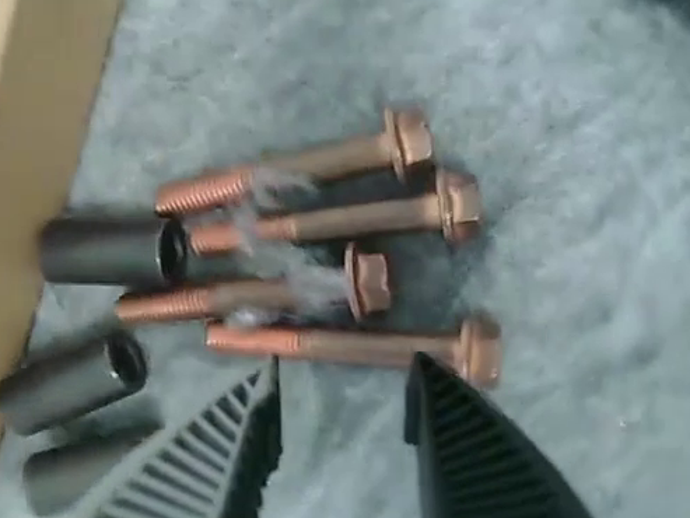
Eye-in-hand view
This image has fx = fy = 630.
> Tell me how far into the scene the bolts near [318, 221] sits, measured from the camera. Give it in m. Round it.
0.15
> Tell me how far into the scene the sleeves near [109, 249] sits, measured from the camera. Give it in m. Round it.
0.16
> Tell me how far into the scene the surface at [388, 161] sits, measured from the camera. Give it in m. Round it.
0.15
> Tell me how far into the scene the surface at [455, 154] sits, measured from the camera. Give it in m. Round it.
0.16
